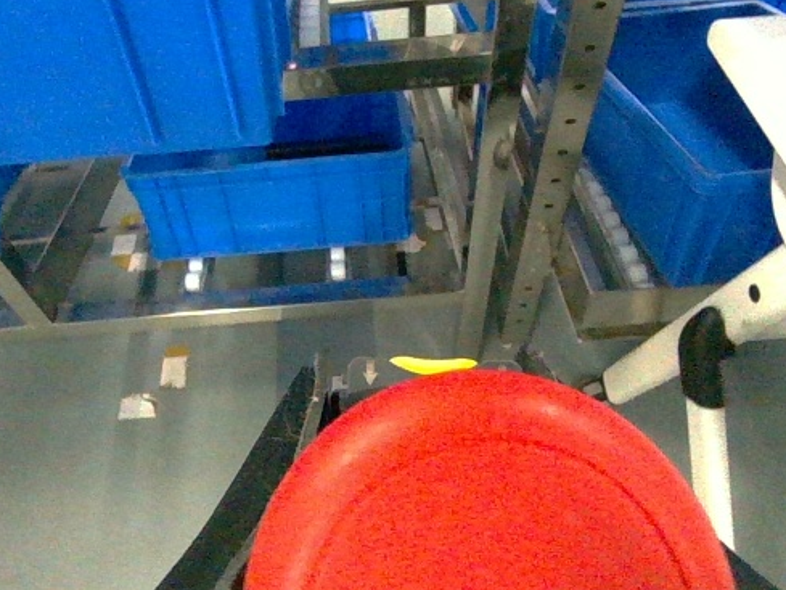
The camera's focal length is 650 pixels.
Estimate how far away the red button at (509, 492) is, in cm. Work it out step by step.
Physical size ≈ 4.0 cm
Opposite edges: (275, 492), (691, 492)
Size in pixels = 691 - 275 = 416 px
Distance from the camera = focal length * physical size / size in pixels = 650 * 4.0 / 416 = 6.2 cm
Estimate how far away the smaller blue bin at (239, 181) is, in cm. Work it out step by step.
Physical size ≈ 40.2 cm
Opposite edges: (132, 192), (409, 166)
Size in pixels = sqrt((409 - 132)^2 + (192 - 166)^2) = 278 px
Distance from the camera = focal length * physical size / size in pixels = 650 * 40.2 / 278 = 94.0 cm
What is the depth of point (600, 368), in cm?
113.3
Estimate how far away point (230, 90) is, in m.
0.474
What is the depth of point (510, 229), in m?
1.088
